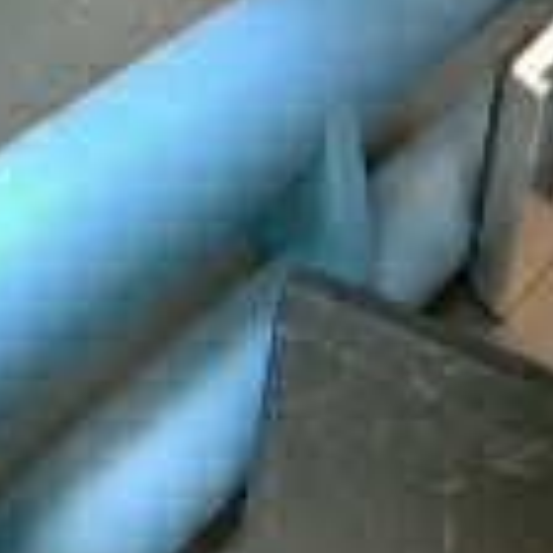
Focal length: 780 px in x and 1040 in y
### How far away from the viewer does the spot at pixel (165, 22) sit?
18.5 cm

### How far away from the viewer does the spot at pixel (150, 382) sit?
12.1 cm

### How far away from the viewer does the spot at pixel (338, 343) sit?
9.2 cm

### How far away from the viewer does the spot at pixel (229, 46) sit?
11.4 cm

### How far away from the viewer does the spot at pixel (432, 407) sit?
8.8 cm

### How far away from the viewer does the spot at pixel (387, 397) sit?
9.0 cm

